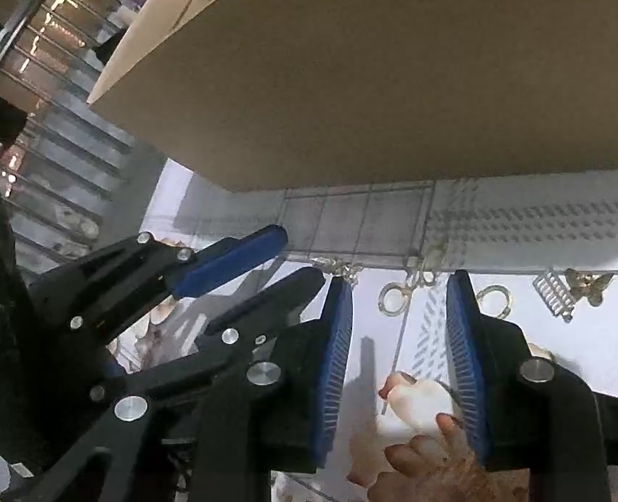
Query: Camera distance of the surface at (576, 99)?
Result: about 8.9 cm
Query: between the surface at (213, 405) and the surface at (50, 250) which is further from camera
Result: the surface at (50, 250)
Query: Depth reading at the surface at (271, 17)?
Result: about 9.4 cm
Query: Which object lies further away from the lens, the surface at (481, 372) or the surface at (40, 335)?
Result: the surface at (40, 335)
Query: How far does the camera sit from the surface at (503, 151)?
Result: about 12.8 cm
